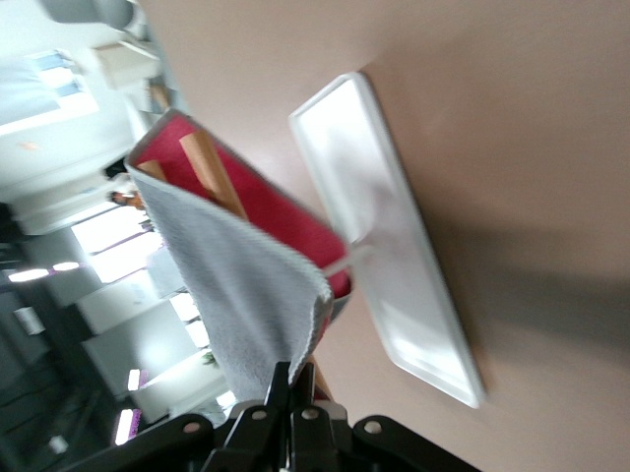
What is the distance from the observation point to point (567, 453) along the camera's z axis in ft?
0.703

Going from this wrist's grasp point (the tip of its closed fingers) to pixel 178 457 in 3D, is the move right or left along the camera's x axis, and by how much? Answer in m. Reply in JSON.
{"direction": "left", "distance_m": 0.027}

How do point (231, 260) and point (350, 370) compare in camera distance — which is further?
point (350, 370)

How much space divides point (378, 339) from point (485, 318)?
0.167 metres

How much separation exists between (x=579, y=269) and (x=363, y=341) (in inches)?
11.06

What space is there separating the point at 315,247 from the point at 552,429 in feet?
0.581

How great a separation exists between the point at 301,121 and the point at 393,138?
105 mm

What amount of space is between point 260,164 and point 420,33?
0.287 meters

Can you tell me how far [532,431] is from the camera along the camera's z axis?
23.2 centimetres

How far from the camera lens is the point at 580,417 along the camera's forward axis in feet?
0.631

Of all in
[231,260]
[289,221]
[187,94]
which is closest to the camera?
[231,260]

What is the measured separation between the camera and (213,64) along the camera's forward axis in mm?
412

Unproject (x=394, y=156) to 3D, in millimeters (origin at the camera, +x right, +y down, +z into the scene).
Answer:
(44, -48, 220)

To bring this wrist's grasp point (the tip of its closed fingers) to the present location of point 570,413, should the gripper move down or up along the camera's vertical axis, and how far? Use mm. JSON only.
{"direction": "down", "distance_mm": 28}

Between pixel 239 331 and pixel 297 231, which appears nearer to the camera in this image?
pixel 239 331

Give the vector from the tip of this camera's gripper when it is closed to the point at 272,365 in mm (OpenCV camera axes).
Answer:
(-13, 1, 27)

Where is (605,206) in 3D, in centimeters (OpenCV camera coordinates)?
(10.2, -1.2, 13.4)

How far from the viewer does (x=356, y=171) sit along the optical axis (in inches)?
10.37

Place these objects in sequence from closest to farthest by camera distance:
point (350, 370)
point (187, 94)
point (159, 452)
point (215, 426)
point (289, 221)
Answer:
point (159, 452), point (215, 426), point (289, 221), point (350, 370), point (187, 94)

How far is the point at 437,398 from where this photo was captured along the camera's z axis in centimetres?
32.4

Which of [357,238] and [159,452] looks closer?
[159,452]

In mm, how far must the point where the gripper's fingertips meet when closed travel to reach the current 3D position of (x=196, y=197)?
104

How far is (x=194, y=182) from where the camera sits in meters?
0.228

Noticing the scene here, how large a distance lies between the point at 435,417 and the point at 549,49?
1.038 ft

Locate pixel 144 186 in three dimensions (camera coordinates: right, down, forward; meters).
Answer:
(-0.099, -0.031, 0.216)

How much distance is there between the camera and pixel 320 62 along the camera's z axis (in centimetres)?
24.1

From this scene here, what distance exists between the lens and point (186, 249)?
214mm
